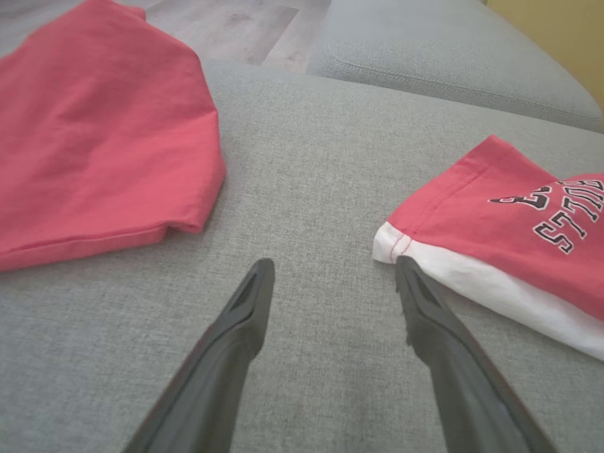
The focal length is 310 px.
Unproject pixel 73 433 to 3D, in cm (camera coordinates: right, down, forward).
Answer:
(-8.4, 7.6, 11.4)

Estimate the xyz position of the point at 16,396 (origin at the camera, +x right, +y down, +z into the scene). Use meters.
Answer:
(-0.110, 0.065, 0.120)

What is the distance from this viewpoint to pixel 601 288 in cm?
12.9

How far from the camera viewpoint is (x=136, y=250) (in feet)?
0.53

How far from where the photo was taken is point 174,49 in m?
0.20

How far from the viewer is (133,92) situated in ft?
0.63

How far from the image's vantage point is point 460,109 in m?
0.32

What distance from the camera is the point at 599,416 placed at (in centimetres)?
11.6

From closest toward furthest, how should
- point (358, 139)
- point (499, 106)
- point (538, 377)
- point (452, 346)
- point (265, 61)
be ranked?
point (452, 346), point (538, 377), point (358, 139), point (499, 106), point (265, 61)

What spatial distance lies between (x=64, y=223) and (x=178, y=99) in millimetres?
96

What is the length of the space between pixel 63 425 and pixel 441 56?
63.7 centimetres

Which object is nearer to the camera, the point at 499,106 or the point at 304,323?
the point at 304,323

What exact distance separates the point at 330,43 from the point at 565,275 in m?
0.56

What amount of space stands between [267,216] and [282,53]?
1.48m

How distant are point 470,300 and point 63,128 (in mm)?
232

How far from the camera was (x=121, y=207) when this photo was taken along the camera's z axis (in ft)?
0.52

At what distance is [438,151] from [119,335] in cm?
24.1

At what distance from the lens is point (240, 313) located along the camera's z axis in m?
0.08

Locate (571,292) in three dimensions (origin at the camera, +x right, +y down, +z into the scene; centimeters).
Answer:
(13.0, 3.2, 13.3)

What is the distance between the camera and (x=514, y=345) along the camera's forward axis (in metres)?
0.14

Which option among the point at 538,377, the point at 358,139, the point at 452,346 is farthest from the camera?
the point at 358,139

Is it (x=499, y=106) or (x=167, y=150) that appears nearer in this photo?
(x=167, y=150)

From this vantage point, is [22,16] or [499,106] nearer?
[499,106]
